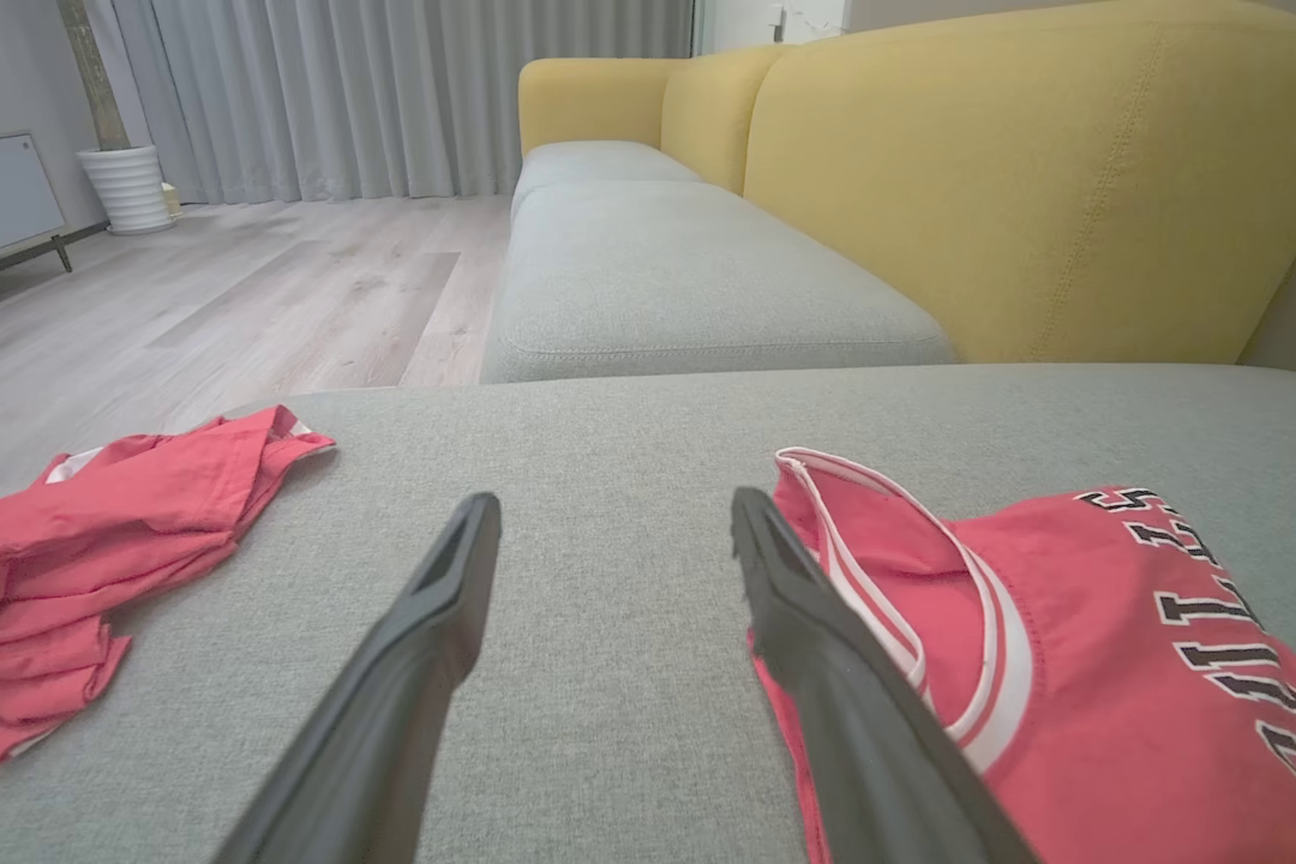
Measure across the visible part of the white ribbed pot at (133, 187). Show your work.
Real span: about 27.6 cm
Opposite edges: (99, 195), (161, 181)
Span in pixels = sqrt((161 - 99)^2 + (195 - 181)^2) = 64 px
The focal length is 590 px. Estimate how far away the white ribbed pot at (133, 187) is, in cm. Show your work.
Distance from the camera = focal length * real span / span in pixels = 590 * 27.6 / 64 = 254.4 cm
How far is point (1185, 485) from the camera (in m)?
0.33
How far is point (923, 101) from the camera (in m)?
0.80
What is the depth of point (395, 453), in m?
0.38
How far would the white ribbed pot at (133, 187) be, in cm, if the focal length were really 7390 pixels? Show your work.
Distance from the camera = focal length * real span / span in pixels = 7390 * 27.6 / 64 = 3186.9 cm
